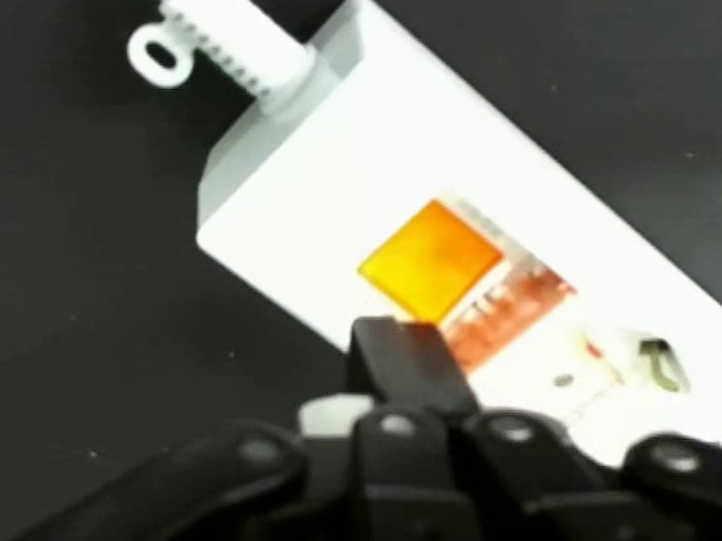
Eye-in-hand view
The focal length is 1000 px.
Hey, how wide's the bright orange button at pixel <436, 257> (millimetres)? 20 mm
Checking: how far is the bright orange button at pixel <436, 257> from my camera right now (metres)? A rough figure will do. 0.19 m
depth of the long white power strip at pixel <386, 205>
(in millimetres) 185 mm
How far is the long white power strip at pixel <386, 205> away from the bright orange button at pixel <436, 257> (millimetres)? 15 mm
